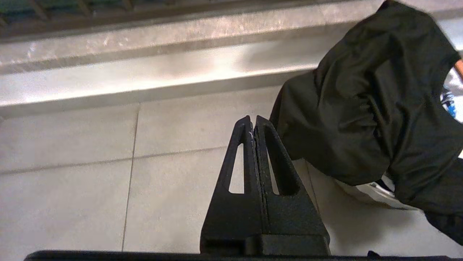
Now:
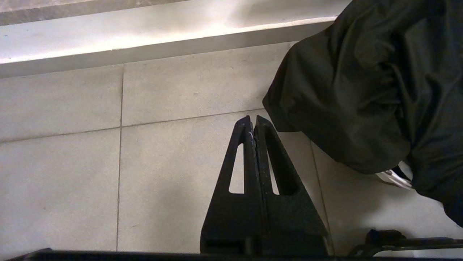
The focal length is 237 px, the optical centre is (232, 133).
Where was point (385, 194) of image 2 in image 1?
[384, 223]
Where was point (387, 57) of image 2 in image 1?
[363, 90]
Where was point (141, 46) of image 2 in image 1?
[156, 88]
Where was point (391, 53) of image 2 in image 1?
[366, 86]
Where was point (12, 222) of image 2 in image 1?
[19, 249]
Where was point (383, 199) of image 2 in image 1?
[382, 228]
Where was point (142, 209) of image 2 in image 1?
[147, 237]
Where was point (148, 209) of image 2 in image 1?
[152, 237]
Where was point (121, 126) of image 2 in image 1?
[133, 157]
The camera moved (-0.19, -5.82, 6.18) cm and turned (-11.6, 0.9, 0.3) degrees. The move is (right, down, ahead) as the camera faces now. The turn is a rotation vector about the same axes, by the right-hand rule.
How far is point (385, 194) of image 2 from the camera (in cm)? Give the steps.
Match in image 1: (384, 223)
Lens distortion: small
Without the rotation = (384, 223) rotated by (11.6, -0.9, -0.3) degrees = (371, 170)
Disparity in y = 170 - 194 = -24 px
Pixels from centre = 170 - 133 = 37 px
Depth = (focal length * move down - pixels from centre * move ahead) / disparity = (237 * (-5.82) - 37 * 6.18) / (-24) = (-1379.34 - 228.66) / (-24) = -1608 / (-24) = 67.0 cm
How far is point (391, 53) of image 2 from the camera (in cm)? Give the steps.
Match in image 1: (366, 86)
Lens distortion: small
Without the rotation = (366, 86) rotated by (11.6, -0.9, -0.3) degrees = (369, 33)
Disparity in x = 369 - 391 = -22 px
Pixels from centre = 369 - 232 = 137 px
Depth = (focal length * move right - pixels from centre * move ahead) / disparity = (237 * (-0.19) - 137 * 6.18) / (-22) = (-45.03 - 846.66) / (-22) = -891.69 / (-22) = 40.5 cm
